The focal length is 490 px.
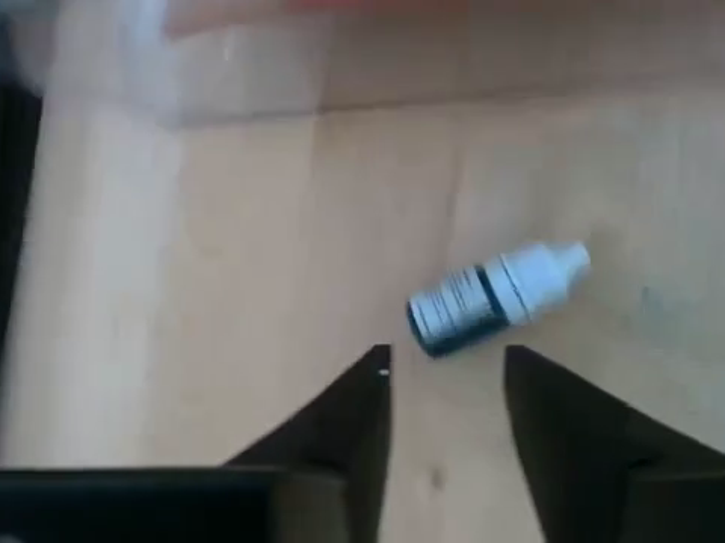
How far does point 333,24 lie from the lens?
5.98 inches

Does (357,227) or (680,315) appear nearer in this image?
(680,315)

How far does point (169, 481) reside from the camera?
37mm

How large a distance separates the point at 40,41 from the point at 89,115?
36mm

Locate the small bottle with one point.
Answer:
(496, 296)

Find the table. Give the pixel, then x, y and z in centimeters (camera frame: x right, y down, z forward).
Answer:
(215, 272), at (-4.8, 0.0, 16.4)

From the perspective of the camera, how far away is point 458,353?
13.8 centimetres

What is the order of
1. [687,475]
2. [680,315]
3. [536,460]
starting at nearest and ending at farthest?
[687,475]
[536,460]
[680,315]

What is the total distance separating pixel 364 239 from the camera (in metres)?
0.15

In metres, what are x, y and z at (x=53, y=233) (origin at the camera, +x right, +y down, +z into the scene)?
(-0.111, -0.014, 0.185)

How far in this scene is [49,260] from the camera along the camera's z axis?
185 millimetres

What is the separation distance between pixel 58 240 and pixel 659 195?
19.7 cm

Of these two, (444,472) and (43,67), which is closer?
(444,472)

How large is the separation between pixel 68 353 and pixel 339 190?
0.382 ft

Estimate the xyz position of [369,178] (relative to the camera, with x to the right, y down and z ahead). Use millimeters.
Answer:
(2, -28, 147)

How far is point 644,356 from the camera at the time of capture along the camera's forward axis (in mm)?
122

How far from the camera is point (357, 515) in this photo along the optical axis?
66 mm

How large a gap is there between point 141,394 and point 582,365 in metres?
0.14

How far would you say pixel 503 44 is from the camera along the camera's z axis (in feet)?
0.44
